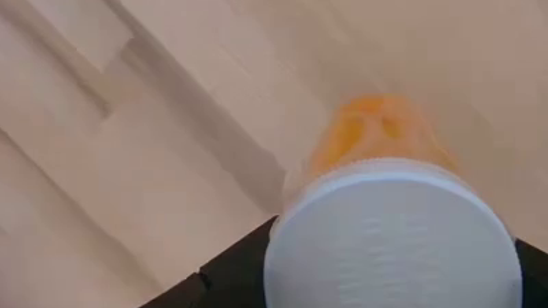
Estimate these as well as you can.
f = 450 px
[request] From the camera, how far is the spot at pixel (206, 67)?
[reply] 18.6 centimetres
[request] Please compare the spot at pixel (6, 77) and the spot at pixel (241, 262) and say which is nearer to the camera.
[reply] the spot at pixel (241, 262)
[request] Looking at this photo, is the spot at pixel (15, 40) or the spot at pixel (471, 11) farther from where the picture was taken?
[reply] the spot at pixel (15, 40)
